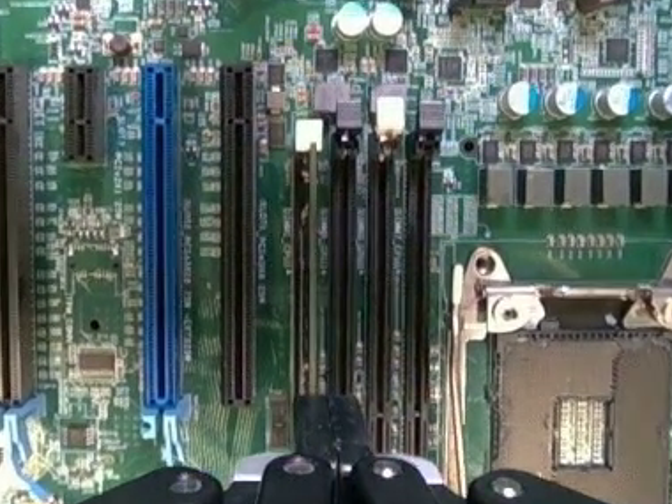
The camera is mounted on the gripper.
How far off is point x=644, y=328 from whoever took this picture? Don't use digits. twenty centimetres
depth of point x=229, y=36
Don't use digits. eighteen centimetres
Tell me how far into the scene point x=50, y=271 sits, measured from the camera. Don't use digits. eighteen centimetres
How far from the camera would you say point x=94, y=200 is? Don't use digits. eighteen centimetres
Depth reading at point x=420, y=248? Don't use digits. nineteen centimetres
